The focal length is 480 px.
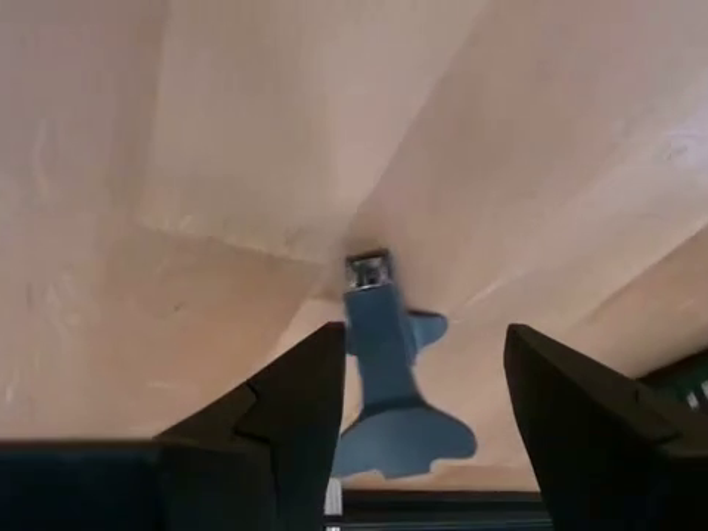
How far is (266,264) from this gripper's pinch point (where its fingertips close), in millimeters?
46

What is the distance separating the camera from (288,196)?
106mm

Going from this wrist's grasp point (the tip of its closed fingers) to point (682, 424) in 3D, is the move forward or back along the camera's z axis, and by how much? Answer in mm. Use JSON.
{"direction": "back", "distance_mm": 48}

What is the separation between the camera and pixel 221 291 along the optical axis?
129mm

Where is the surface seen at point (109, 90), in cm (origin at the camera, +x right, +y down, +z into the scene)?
(-4.2, -3.0, 8.5)

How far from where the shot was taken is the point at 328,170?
101 mm

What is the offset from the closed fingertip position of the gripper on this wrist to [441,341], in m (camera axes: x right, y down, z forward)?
(0.011, 0.007, 0.050)

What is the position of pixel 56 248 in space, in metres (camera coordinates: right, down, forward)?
(-0.067, -0.004, 0.113)

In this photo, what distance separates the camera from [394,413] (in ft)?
0.37

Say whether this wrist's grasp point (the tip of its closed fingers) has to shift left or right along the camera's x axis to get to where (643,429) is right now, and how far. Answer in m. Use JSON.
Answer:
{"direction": "right", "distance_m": 0.019}

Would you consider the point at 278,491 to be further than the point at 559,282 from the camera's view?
No

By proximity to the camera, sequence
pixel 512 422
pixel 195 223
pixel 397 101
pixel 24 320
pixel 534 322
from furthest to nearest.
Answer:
1. pixel 512 422
2. pixel 534 322
3. pixel 24 320
4. pixel 195 223
5. pixel 397 101

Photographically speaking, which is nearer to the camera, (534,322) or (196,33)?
(196,33)

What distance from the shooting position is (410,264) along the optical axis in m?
0.13

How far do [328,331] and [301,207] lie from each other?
2.9 centimetres

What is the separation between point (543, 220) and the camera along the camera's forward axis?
0.12 m

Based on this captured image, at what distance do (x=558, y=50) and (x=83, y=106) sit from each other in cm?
8.5

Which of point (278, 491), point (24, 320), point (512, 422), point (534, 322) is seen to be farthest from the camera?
point (512, 422)

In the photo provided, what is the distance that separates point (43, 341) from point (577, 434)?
140mm

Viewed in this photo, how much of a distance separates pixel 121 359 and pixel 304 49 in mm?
114

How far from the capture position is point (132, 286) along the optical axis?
0.12m

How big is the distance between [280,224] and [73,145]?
1.68 inches

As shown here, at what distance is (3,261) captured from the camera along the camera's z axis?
11.5cm

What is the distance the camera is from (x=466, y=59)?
8.4 cm

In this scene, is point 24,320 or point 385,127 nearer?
point 385,127

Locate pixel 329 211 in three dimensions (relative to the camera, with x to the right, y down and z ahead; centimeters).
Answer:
(-0.5, -1.2, 11.0)

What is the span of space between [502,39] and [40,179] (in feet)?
0.30
